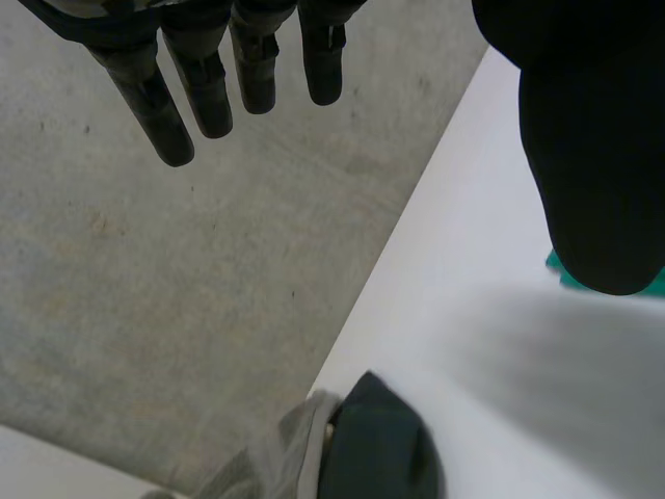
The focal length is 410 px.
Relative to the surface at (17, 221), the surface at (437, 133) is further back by 12.2 centimeters.
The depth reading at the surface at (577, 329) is 24.3 centimeters.
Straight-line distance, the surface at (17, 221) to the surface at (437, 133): 67.2 centimeters.
